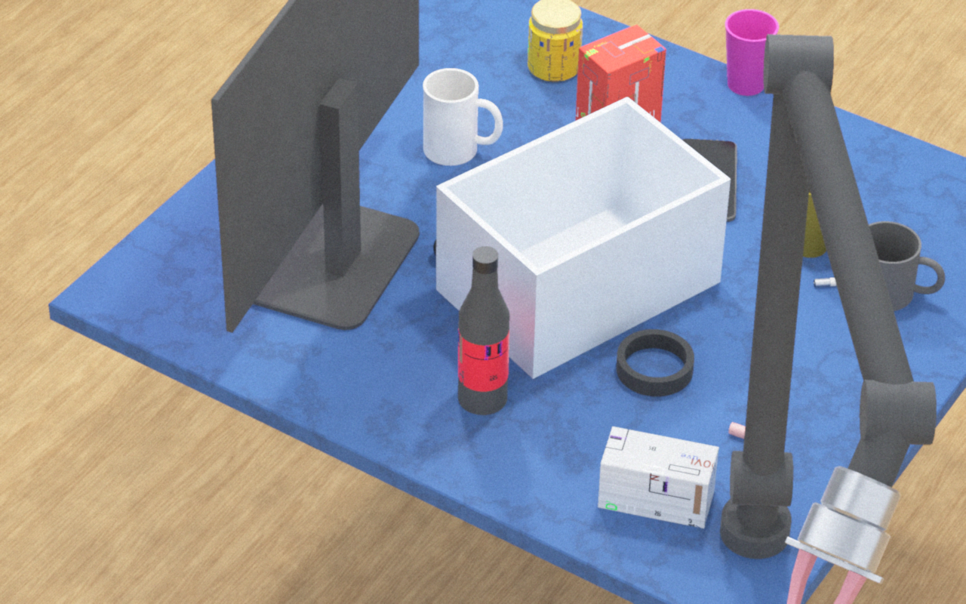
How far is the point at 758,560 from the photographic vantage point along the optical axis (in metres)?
3.098

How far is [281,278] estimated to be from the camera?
3.426 meters

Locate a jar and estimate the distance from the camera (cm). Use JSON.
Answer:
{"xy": [555, 40], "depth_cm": 369.1}

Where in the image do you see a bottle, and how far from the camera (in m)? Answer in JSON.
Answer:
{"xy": [483, 339], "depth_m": 3.180}

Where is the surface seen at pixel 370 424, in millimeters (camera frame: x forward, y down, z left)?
(3250, 147, 134)

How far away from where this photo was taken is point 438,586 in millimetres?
3886

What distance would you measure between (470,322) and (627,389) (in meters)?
0.244

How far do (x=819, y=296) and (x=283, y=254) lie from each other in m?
0.684

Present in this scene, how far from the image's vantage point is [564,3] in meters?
3.717

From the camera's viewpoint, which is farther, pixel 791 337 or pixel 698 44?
pixel 698 44

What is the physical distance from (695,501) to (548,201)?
1.719 feet

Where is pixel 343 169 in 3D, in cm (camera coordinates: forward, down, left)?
(332.1, -16.2, 17.0)

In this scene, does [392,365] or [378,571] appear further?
[378,571]

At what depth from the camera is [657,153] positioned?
11.253ft

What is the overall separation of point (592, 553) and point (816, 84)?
65.0 centimetres

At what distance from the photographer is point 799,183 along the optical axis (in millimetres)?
2841

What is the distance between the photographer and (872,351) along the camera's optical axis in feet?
8.649

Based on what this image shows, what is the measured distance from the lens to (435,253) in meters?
3.452

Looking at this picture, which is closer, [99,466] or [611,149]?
[611,149]
